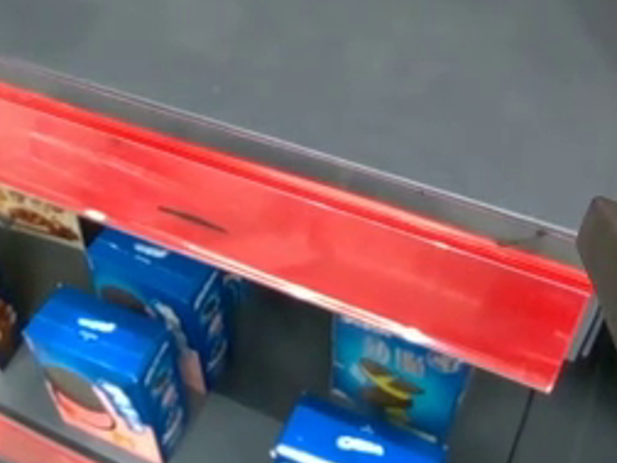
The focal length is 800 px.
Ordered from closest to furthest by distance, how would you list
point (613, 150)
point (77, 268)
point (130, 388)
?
point (613, 150)
point (130, 388)
point (77, 268)

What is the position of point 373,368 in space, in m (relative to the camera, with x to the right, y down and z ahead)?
(0.047, 0.104, 0.607)

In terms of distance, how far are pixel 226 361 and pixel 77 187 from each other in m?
0.41

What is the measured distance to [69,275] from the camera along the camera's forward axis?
729mm

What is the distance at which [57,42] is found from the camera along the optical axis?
301 millimetres

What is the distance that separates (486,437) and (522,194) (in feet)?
1.45

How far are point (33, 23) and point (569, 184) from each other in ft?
0.68

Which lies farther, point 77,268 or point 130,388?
point 77,268

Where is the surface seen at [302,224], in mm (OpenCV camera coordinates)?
(-3, -2, 268)

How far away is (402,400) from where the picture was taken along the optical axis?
2.015 feet

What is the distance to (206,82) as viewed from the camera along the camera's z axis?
11.24 inches

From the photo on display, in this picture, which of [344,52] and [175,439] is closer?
[344,52]

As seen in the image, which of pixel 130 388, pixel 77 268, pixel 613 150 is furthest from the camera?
pixel 77 268

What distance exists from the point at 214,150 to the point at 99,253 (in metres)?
0.37

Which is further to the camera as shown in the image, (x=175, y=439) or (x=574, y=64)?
(x=175, y=439)

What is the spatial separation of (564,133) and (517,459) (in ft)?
1.43

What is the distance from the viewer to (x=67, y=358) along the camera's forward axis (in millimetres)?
556

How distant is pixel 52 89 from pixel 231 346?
43.2 cm

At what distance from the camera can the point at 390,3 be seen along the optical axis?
0.31m

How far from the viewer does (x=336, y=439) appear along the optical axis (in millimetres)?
513

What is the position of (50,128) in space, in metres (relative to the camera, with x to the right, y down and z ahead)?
(-0.097, -0.038, 0.291)

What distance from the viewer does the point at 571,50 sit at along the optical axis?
289 mm

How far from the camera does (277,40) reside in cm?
29.8
